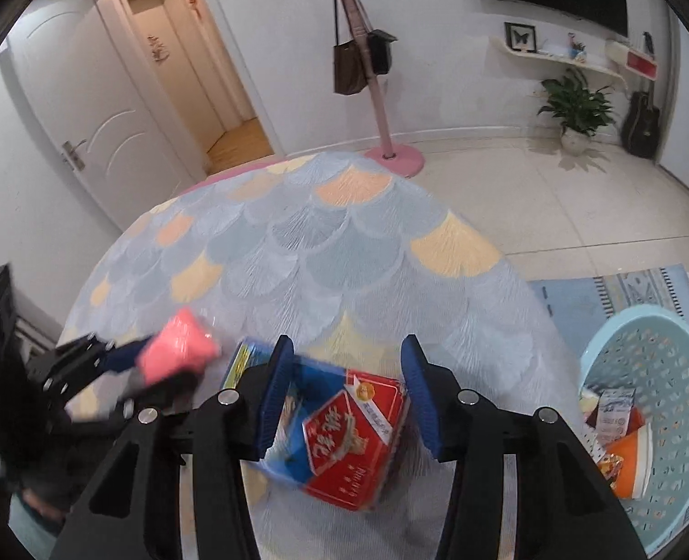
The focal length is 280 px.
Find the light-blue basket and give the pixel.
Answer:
(678,344)

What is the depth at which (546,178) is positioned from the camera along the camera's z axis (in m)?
1.107

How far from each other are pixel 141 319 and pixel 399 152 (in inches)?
59.99

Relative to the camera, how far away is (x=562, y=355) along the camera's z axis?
0.105 m

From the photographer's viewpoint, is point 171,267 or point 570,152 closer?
point 171,267

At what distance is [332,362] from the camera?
13.9 cm

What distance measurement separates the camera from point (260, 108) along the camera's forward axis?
4.571 feet

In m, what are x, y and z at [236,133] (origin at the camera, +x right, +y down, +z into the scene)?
(-1.147, -1.538, 2.516)

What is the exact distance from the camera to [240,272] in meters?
0.193

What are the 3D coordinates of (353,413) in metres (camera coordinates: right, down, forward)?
(0.003, 0.054, 0.104)

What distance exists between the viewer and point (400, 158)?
1401 millimetres

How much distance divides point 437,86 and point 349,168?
1.461 m

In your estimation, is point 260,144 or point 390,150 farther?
point 260,144

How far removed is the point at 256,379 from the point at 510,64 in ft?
5.780

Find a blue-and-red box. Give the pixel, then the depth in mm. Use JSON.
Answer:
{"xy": [336, 431], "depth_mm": 101}

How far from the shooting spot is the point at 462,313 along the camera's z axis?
133 millimetres

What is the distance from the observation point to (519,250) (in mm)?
946

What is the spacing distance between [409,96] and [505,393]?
5.280ft

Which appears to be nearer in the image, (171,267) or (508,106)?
(171,267)
